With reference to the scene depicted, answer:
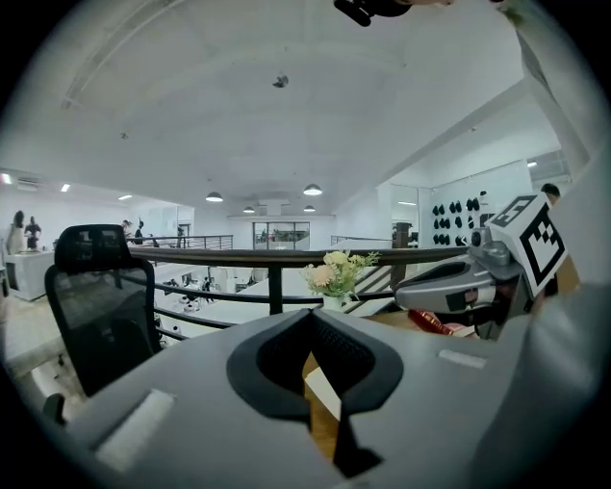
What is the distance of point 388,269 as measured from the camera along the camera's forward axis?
85.60 inches

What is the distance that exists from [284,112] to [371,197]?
273.3cm

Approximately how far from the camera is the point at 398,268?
6.815 ft

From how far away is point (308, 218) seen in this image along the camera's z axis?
5.91m

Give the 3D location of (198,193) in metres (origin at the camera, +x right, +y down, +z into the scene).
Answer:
(-3.645, -1.700, 4.166)

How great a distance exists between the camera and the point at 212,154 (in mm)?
3108

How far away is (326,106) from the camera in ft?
6.55

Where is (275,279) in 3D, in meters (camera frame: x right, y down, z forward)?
(-0.133, 0.157, 0.634)

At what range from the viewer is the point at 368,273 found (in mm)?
2120

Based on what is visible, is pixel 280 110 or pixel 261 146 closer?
pixel 280 110

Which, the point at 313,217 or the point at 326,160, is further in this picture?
the point at 313,217

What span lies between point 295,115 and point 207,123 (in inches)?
71.70

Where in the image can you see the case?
(324, 388)

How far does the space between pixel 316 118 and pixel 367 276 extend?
3.07m

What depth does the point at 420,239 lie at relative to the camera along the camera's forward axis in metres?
3.25

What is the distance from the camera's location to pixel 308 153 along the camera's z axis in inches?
134.61

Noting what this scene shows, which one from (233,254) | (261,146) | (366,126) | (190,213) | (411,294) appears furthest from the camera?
(190,213)

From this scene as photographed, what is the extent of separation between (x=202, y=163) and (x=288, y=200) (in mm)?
3283
